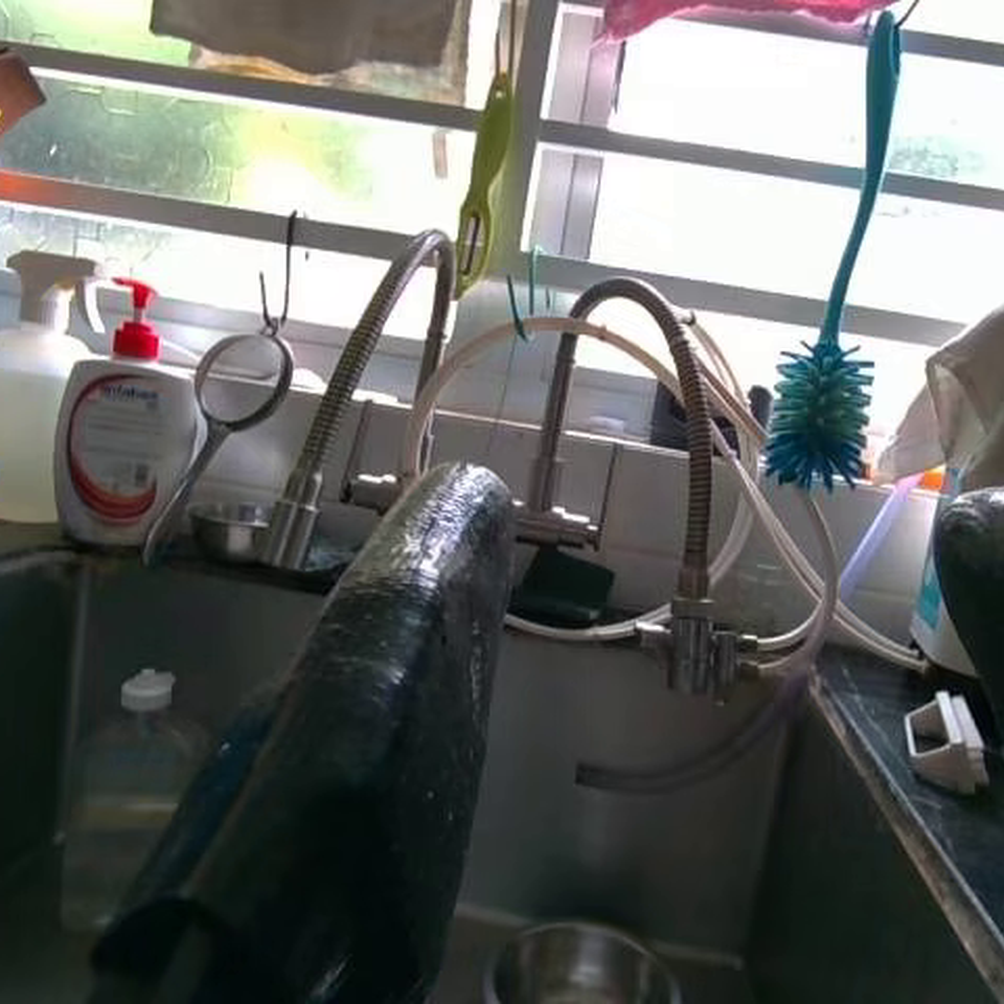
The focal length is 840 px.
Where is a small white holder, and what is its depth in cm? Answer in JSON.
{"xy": [952, 764], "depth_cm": 39.7}
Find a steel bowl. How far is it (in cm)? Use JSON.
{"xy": [567, 961], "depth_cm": 54.2}
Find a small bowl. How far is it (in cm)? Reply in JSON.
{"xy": [226, 528], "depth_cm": 59.6}
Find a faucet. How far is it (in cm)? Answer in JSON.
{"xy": [298, 507], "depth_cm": 41.7}
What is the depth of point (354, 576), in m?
0.071
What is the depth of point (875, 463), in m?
0.625
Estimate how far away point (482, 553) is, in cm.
8.4
